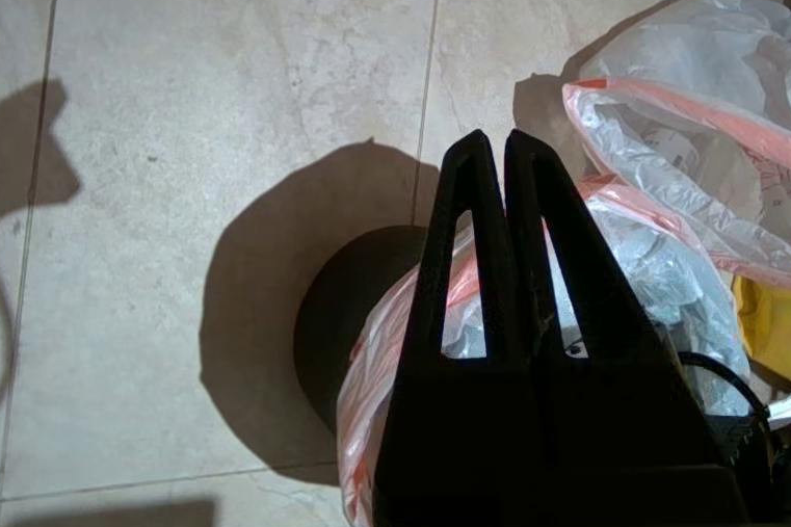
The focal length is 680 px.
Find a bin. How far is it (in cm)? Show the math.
Position in the image: (339, 300)
Edge pixels: (304, 394), (386, 226)
Size in pixels = √((386 − 304)² + (394 − 226)²) = 187 px
Actual size ≈ 15.8 cm
Depth = focal length × actual size / size in pixels = 680 × 15.8 / 187 = 57.5 cm
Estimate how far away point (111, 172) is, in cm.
50.8
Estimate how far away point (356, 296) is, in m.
0.510
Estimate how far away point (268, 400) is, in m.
0.569
